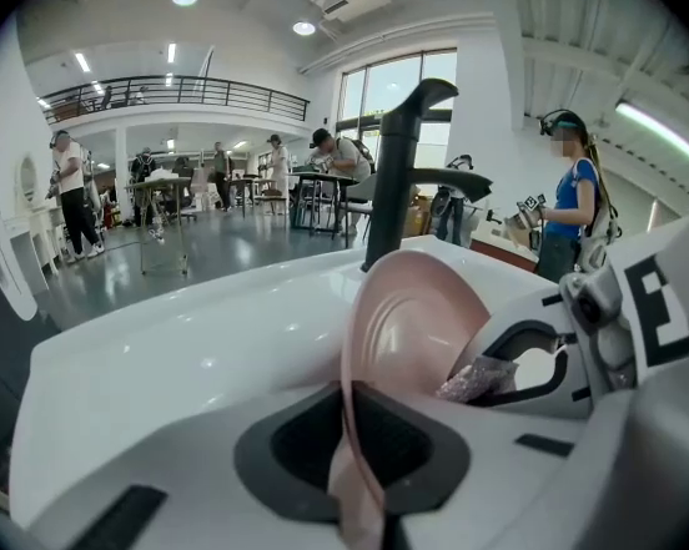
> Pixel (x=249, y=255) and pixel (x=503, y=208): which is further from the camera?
Pixel (x=503, y=208).
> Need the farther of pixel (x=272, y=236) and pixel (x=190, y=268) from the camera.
Pixel (x=272, y=236).
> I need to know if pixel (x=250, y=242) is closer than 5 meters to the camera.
Yes.
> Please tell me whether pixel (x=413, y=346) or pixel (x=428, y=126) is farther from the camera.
Pixel (x=428, y=126).
